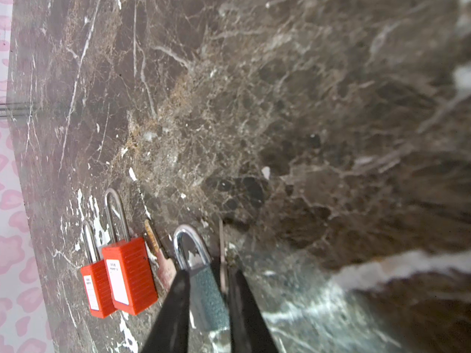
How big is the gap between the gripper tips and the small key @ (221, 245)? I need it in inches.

1.5 in.

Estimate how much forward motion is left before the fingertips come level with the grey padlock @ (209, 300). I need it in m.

0.016 m.

